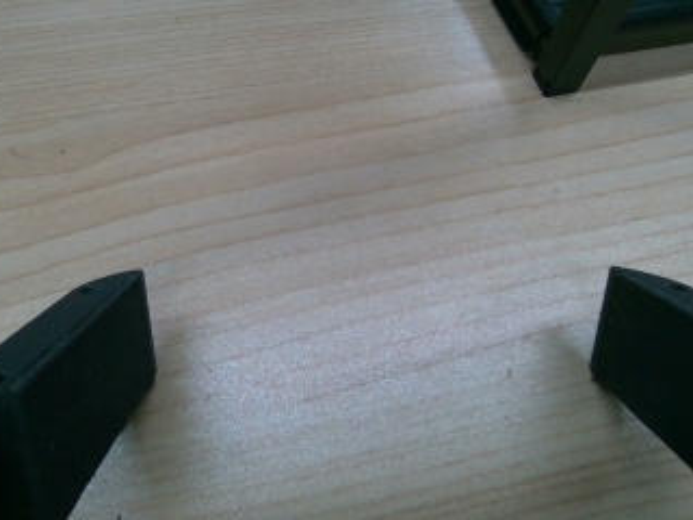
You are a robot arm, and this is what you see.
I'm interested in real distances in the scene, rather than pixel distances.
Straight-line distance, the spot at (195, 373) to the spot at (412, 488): 3.9 cm.
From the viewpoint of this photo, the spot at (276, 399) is 7.7 cm away.
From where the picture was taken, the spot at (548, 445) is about 7.6 cm away.
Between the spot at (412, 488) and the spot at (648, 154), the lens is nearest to the spot at (412, 488).
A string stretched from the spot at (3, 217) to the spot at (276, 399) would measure 6.6 cm.
